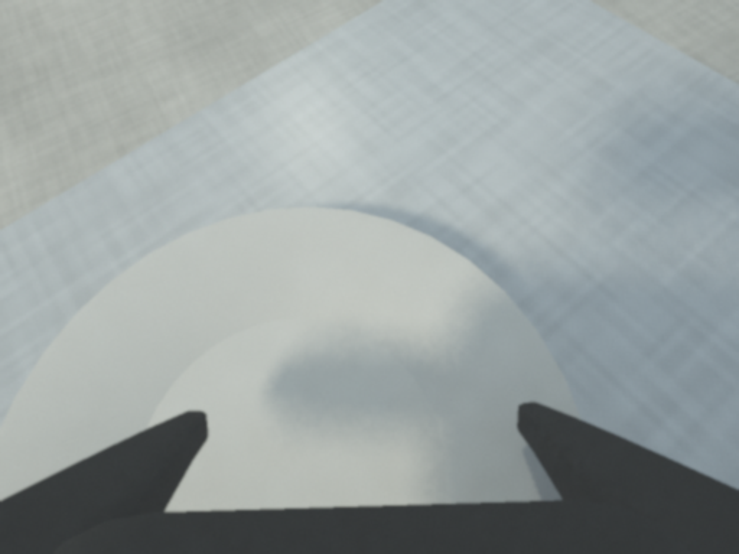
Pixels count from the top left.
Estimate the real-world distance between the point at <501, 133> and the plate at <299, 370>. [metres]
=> 0.113m.
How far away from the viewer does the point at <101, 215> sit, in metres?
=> 0.158m.
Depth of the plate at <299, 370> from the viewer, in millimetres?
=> 125mm.
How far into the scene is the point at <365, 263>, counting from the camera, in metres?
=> 0.129m.
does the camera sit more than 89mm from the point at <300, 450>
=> Yes.
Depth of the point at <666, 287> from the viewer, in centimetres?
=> 13.1cm.
